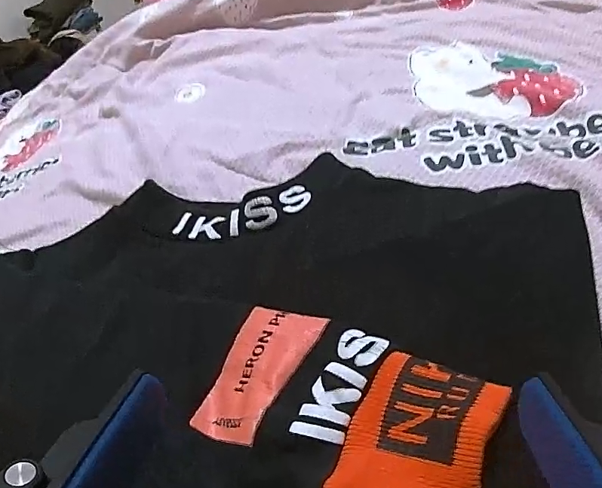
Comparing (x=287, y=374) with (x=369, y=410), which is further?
(x=287, y=374)

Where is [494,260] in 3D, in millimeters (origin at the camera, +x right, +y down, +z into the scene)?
(89, 7, 200)

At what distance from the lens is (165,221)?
0.303m

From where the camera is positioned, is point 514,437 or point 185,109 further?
point 185,109

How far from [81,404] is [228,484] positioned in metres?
0.093

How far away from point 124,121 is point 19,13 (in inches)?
85.89

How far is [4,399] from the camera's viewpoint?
208mm

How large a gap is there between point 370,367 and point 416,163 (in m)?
0.164

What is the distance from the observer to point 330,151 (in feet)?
1.083

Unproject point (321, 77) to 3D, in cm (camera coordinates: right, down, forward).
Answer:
(1.8, -15.9, 42.4)

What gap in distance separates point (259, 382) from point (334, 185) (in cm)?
13.7

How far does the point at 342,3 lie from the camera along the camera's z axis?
22.91 inches

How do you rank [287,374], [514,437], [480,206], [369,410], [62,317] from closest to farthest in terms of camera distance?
[514,437] < [369,410] < [287,374] < [480,206] < [62,317]

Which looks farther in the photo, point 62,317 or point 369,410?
point 62,317

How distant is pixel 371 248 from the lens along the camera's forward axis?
233 millimetres

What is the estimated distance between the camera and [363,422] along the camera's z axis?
159 millimetres

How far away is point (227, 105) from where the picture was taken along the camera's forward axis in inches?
16.97

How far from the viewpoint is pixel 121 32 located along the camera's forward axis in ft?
2.029

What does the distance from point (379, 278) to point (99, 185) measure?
0.272m

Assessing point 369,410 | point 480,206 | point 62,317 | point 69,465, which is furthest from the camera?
point 62,317

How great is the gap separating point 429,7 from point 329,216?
41.6cm

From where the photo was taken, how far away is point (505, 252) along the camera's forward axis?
0.201 m

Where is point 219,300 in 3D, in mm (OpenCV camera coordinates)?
(-43, 29, 238)
